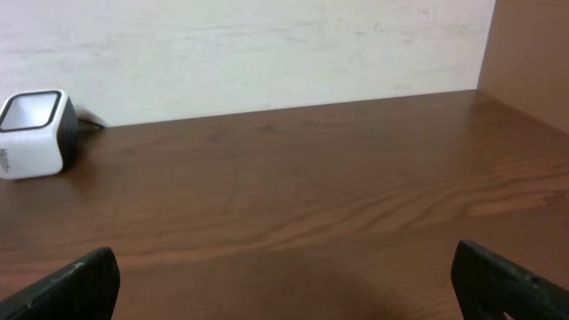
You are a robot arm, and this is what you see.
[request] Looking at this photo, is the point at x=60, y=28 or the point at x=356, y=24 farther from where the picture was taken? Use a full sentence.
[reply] Of the pair the point at x=60, y=28 and the point at x=356, y=24, the one farther out is the point at x=356, y=24.
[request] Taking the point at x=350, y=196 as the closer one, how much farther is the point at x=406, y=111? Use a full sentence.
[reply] The additional distance from the camera to the point at x=406, y=111, beyond the point at x=350, y=196, is 20.9 cm.
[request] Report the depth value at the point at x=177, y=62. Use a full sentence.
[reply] The camera depth at the point at x=177, y=62 is 54.6 cm.
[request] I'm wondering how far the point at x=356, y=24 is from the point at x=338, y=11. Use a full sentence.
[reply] From the point at x=338, y=11 to the point at x=356, y=24 it is 4.2 cm.
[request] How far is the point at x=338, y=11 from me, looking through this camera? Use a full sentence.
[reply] The point at x=338, y=11 sits 55.6 cm from the camera.
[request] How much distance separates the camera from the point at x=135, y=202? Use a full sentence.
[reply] The camera's distance to the point at x=135, y=202 comes out to 39.2 cm.
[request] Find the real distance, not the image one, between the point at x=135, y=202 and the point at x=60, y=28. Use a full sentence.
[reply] Going straight from the point at x=135, y=202 to the point at x=60, y=28 covers 31.6 cm.
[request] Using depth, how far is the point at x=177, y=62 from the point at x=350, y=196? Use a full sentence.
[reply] The estimated distance from the point at x=350, y=196 to the point at x=177, y=62 is 36.7 cm.
